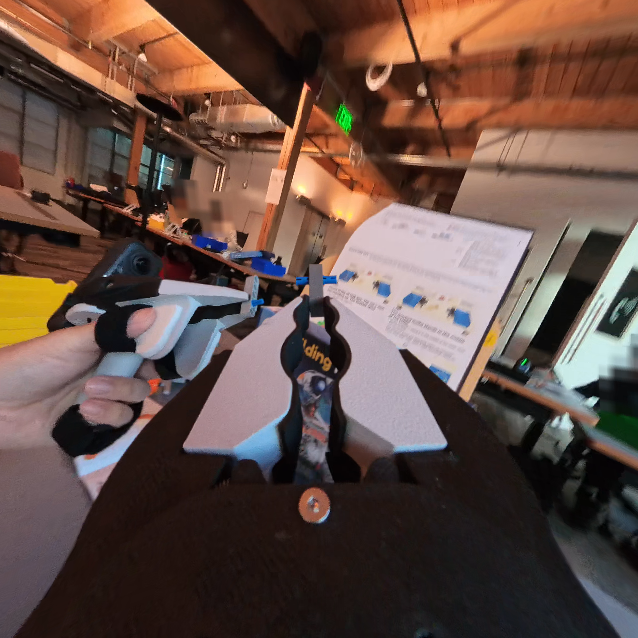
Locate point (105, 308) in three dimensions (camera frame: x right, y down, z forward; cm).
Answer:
(-16.4, -0.8, 20.5)

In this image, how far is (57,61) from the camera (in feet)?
14.22

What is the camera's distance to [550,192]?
3514 millimetres

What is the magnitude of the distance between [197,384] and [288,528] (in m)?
0.05

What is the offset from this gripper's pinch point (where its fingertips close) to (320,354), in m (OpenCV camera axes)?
(0.003, 0.061, 0.209)

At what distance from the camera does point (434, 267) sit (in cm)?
44.9

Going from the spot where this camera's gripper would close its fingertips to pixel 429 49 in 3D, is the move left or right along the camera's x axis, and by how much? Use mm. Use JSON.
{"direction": "right", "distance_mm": 1057}

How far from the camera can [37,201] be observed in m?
1.75

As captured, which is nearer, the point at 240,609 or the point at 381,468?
the point at 240,609

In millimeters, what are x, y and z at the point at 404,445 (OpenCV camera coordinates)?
(20, 30, 64)

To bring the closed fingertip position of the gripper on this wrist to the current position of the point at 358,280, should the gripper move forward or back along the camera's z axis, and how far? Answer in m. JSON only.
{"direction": "forward", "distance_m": 0.345}

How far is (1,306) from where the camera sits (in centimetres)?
54.0

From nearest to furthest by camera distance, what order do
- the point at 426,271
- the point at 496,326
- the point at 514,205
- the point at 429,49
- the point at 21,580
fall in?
the point at 21,580 → the point at 496,326 → the point at 426,271 → the point at 429,49 → the point at 514,205

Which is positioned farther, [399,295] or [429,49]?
[429,49]

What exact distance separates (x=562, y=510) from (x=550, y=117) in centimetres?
389.5

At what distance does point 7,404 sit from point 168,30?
6.19 meters

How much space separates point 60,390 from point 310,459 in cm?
28.9

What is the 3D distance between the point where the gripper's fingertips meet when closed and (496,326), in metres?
0.35

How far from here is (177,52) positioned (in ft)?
14.65

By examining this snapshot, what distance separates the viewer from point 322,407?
0.36m

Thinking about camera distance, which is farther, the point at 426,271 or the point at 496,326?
the point at 426,271

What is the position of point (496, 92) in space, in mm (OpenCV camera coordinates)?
(2129, -2709, 3202)

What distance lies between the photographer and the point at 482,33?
2301mm

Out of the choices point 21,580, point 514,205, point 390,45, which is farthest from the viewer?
point 514,205

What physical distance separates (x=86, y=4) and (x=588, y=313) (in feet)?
26.66

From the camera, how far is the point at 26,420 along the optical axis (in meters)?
0.18

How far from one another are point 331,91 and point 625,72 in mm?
2997
